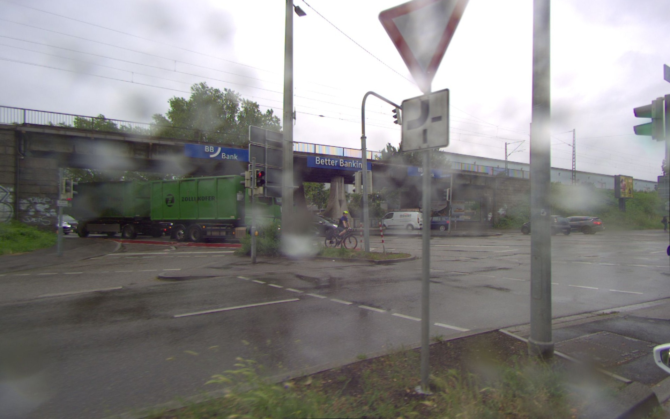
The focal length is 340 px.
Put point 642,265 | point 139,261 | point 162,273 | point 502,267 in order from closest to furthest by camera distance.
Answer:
point 642,265 < point 162,273 < point 502,267 < point 139,261

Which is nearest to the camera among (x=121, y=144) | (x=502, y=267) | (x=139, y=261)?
(x=502, y=267)

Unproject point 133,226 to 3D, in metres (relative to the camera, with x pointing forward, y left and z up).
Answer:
(23.34, 13.86, -0.95)

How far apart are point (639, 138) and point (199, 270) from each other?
30.5 ft

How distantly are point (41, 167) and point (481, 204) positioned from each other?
41.7m

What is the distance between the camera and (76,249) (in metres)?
15.3

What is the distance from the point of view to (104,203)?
24.1m

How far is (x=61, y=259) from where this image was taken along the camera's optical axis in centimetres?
1387

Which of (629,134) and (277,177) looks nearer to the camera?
(629,134)

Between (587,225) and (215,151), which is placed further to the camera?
(587,225)

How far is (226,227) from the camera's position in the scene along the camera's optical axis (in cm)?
1992

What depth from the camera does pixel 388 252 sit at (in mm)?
12853

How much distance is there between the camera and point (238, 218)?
20.4 metres

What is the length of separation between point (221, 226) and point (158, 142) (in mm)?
9058

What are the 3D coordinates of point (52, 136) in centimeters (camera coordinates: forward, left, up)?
(2132, 1766, 450)

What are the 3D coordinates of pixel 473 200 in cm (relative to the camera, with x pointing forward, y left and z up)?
(4281, -1689, 132)

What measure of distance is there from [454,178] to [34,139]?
37.7 metres

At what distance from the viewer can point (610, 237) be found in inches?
213

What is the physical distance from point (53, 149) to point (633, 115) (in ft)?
102

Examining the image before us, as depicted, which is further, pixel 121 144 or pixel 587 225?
pixel 587 225

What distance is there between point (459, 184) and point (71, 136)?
40131 millimetres

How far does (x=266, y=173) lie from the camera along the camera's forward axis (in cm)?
1383

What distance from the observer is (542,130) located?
3.29 metres
